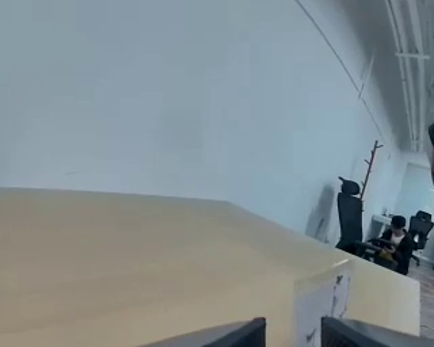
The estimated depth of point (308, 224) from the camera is 1.72 m.
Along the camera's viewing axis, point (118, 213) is 0.60 m out.
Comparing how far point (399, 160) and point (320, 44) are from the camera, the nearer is point (320, 44).
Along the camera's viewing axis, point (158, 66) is 0.84 m out.
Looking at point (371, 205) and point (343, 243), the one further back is point (371, 205).
